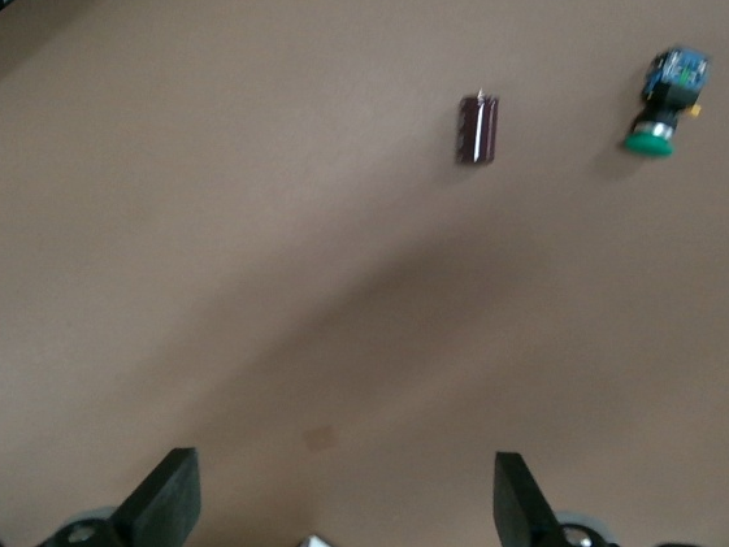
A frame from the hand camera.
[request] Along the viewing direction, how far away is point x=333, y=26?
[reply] roughly 41.2 cm
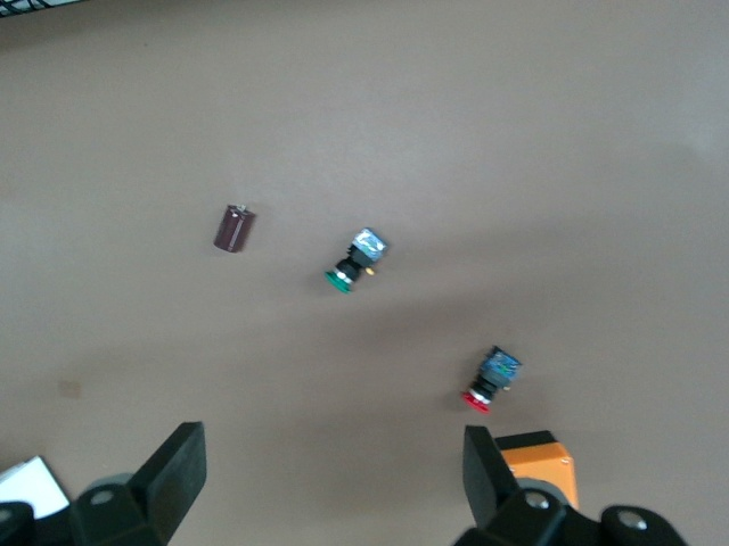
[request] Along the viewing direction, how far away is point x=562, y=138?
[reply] roughly 51.0 cm
